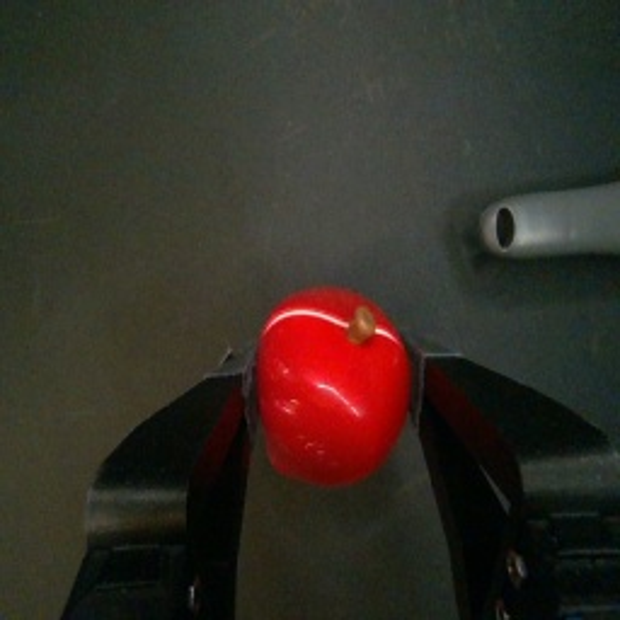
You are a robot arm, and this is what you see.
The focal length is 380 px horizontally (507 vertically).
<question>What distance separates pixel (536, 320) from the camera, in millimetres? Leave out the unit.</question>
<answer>183</answer>
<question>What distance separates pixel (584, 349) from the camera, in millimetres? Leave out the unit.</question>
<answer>181</answer>
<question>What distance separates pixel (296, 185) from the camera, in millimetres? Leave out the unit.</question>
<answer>190</answer>
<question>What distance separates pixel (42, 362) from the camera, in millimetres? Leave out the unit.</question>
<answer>192</answer>
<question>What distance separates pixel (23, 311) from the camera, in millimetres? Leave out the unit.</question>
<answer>193</answer>
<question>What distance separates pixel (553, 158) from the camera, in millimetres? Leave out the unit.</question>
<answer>186</answer>
